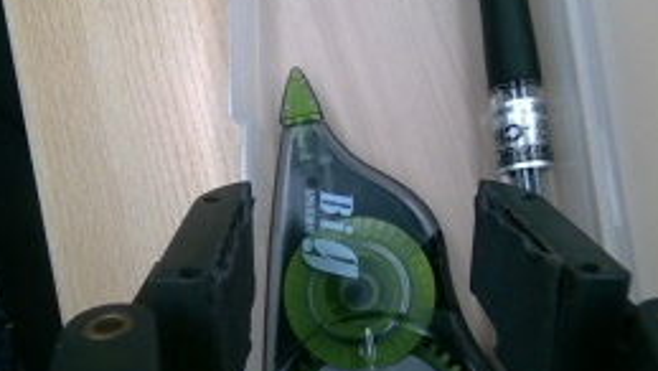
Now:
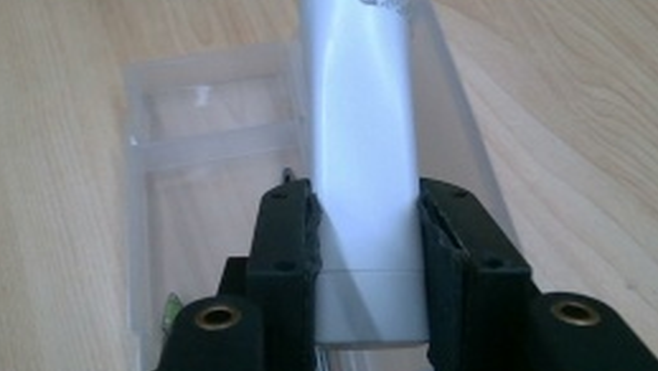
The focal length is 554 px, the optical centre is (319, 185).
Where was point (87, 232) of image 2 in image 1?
out of view
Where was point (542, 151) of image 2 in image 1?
out of view
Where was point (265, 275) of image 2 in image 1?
on the gripper
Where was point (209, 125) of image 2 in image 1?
out of view
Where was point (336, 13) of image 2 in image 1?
out of view
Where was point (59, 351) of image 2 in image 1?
[132, 143]
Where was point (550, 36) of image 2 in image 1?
out of view
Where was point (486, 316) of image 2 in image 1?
on the gripper
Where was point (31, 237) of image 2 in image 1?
out of view
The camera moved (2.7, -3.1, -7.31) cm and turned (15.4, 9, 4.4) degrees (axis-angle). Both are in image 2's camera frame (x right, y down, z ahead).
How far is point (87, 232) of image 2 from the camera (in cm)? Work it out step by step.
Same point in image 1: out of view, so can't triangulate
Depth by eye ≈ 22.3 cm
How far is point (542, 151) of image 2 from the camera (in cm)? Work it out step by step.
Same point in image 1: out of view, so can't triangulate
Depth by eye ≈ 23.7 cm
